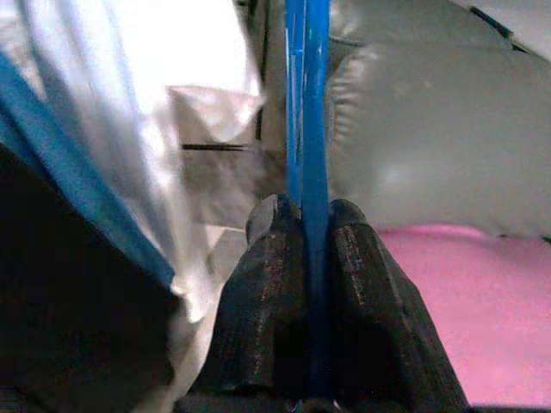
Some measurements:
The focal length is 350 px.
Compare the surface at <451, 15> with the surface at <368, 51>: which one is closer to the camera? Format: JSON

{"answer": "surface at <368, 51>"}

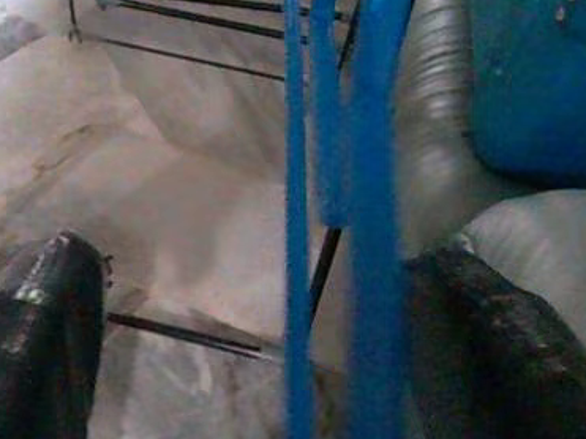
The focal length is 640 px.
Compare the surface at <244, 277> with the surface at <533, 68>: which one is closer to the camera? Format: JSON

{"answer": "surface at <533, 68>"}

